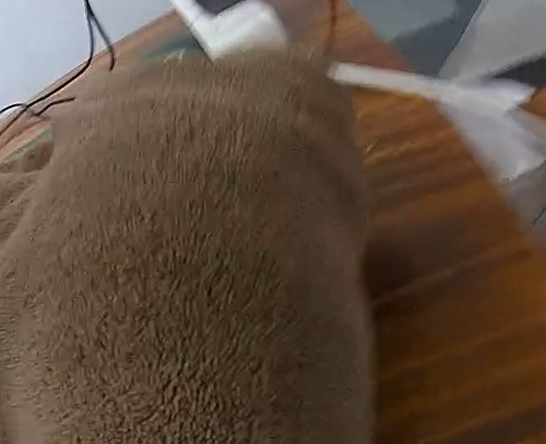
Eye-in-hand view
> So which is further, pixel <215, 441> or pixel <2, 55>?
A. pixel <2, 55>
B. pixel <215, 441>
A. pixel <2, 55>
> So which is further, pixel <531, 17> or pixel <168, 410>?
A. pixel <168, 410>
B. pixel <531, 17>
B. pixel <531, 17>
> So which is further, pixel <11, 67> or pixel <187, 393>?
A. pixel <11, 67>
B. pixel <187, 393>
A. pixel <11, 67>
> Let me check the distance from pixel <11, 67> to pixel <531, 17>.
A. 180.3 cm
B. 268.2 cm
A. 180.3 cm
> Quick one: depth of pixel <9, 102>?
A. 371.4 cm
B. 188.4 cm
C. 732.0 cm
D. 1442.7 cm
B. 188.4 cm
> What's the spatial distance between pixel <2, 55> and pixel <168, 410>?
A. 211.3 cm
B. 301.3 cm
A. 211.3 cm
